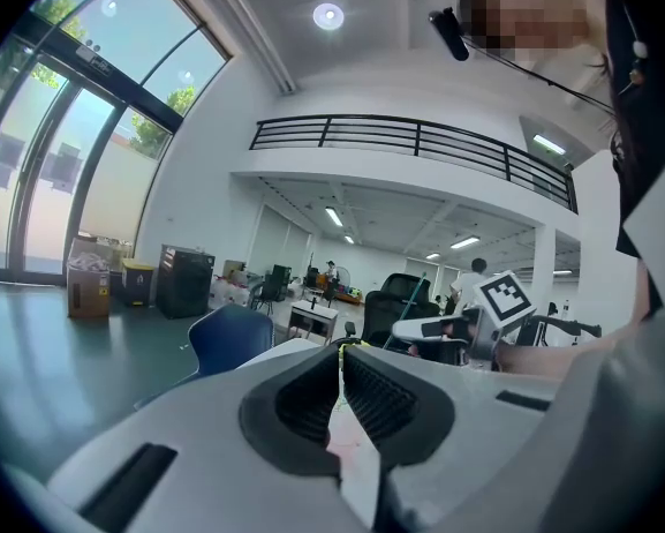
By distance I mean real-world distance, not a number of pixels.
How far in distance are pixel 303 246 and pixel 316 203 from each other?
2302mm

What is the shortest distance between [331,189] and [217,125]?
2.36m

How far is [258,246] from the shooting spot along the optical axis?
4057mm

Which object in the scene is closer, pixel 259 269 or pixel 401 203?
pixel 401 203

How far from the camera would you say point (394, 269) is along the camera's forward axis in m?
5.08

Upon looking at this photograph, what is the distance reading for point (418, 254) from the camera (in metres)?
5.17

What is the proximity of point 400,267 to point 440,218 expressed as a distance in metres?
2.38

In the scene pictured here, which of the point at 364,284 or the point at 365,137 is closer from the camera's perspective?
the point at 365,137

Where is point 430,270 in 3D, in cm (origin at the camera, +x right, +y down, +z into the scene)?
(306.8, 13.8, 501.4)

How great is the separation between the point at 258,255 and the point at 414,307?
12.876 feet

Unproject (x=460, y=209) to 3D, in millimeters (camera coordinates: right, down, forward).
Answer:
(2217, -985, 2518)

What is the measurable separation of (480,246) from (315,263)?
4883 millimetres

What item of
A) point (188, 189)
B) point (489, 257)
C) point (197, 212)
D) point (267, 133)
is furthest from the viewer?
point (489, 257)

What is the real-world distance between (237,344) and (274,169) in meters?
2.64

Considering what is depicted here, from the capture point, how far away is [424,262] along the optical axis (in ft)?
16.64

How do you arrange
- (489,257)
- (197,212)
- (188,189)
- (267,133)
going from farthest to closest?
(489,257) > (267,133) > (197,212) > (188,189)

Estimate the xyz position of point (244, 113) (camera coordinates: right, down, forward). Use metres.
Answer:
(-1.689, -2.899, 2.455)

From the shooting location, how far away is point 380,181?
2.08m

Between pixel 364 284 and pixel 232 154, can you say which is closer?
pixel 232 154

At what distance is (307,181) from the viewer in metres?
3.10

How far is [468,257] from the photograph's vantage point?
482.5 cm

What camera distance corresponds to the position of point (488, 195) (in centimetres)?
164.7

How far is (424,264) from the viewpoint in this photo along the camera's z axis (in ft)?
16.60
